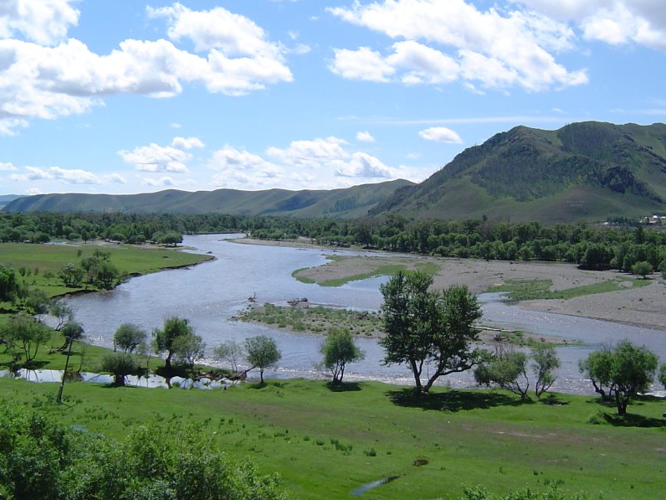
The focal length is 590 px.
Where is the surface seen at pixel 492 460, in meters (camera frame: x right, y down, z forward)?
(11.27, 14.91, 41.23)

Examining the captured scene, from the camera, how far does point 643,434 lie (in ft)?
159

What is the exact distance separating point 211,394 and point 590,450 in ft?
118

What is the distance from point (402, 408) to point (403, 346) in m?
10.3

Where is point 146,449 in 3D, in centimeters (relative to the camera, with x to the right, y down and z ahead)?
(-730, 783, 2265)

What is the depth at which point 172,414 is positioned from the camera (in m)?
49.1

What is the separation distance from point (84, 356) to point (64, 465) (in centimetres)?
5743

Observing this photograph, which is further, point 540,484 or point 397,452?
point 397,452

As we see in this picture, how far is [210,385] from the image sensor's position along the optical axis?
229 ft

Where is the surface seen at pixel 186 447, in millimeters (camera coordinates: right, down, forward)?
(-5768, 7776, 22720)

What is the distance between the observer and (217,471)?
2152cm

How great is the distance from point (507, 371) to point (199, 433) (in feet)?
153

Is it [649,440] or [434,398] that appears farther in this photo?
[434,398]

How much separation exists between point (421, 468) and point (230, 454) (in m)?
12.8

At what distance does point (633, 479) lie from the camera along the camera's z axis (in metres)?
37.7

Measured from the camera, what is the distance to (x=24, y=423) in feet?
79.5

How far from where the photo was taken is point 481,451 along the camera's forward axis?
4328 centimetres

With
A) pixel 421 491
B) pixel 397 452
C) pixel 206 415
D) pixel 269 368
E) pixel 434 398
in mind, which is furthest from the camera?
pixel 269 368

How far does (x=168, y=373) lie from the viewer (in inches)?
2876

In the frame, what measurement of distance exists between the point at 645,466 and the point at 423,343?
2792 cm

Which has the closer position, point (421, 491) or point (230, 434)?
point (421, 491)

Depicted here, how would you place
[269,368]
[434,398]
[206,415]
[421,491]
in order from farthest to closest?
1. [269,368]
2. [434,398]
3. [206,415]
4. [421,491]

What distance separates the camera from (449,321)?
65.0 meters
